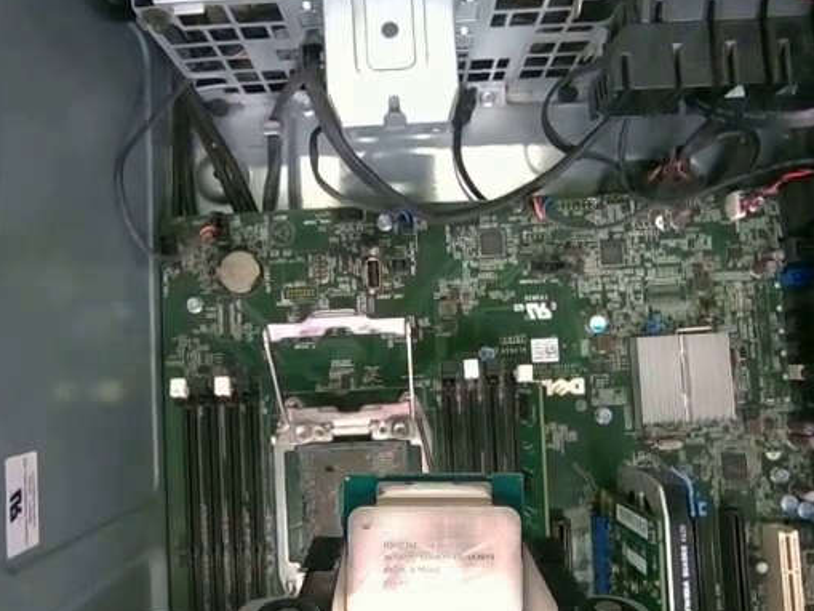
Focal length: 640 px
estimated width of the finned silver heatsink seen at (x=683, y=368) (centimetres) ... 4.5
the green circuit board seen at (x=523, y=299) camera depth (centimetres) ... 30.8
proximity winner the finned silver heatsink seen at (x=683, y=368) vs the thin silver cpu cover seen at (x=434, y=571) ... thin silver cpu cover
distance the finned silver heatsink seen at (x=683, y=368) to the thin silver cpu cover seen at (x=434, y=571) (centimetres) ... 19.4
